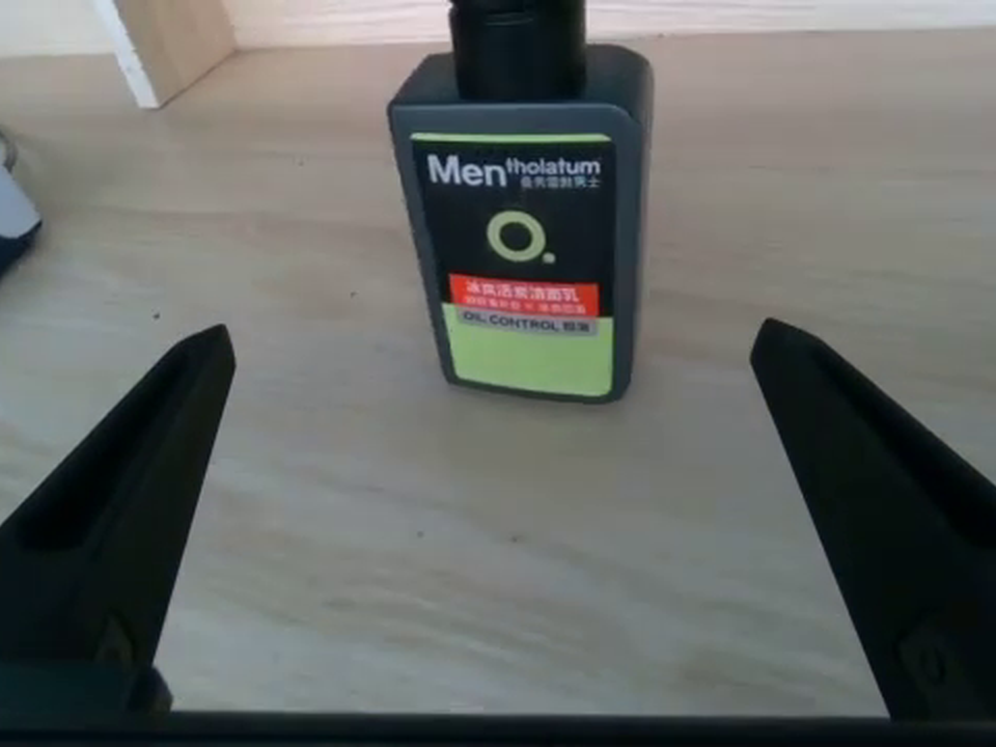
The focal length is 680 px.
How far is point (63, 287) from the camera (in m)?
0.324
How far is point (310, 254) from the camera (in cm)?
30.7
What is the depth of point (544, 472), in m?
0.204
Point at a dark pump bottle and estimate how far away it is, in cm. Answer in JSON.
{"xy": [521, 113], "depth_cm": 15.8}
